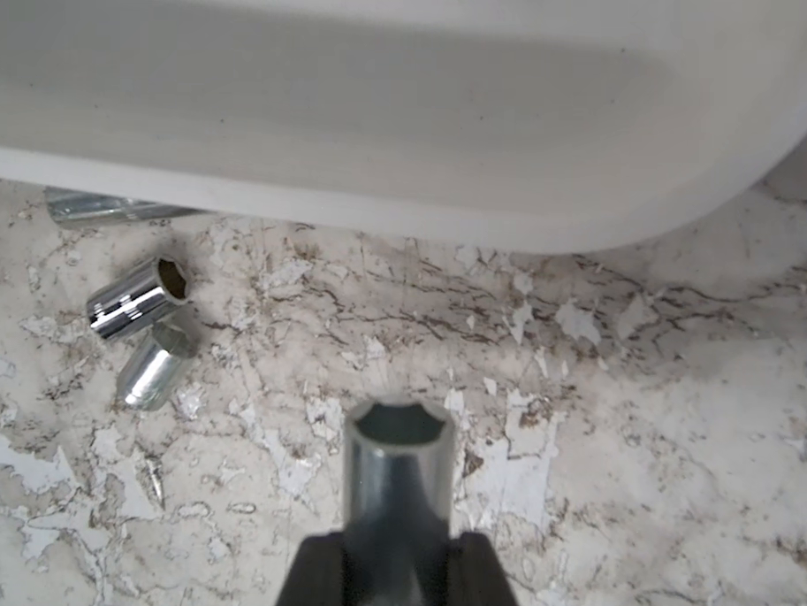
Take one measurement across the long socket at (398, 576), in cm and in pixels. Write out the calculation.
Real size ≈ 1.3 cm
Edges: (346, 575), (445, 577)
Apparent size = √((445 − 346)² + (577 − 575)²) = 99 px
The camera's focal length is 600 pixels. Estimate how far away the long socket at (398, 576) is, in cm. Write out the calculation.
Depth = focal length × real size ÷ apparent size = 600 × 1.3 ÷ 99 = 7.9 cm
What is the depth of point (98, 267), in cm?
18.4
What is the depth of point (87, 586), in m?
0.193
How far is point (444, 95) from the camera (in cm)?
16.0
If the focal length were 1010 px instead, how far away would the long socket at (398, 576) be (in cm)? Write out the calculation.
Depth = focal length × real size ÷ apparent size = 1010 × 1.3 ÷ 99 = 13.3 cm
